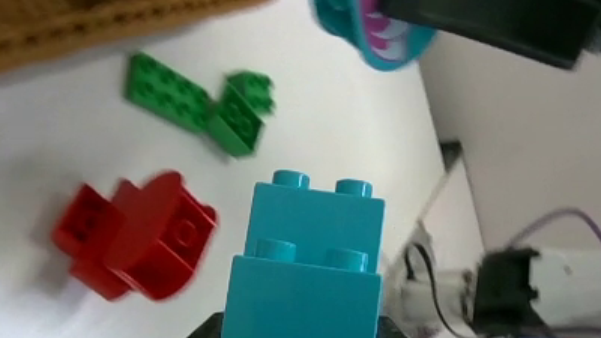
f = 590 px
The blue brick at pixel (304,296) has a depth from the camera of 12.2 cm.
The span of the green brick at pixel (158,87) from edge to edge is 3.2 cm.
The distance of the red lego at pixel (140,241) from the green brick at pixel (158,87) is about 13.9 cm.
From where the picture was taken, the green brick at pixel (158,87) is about 38.1 cm away.
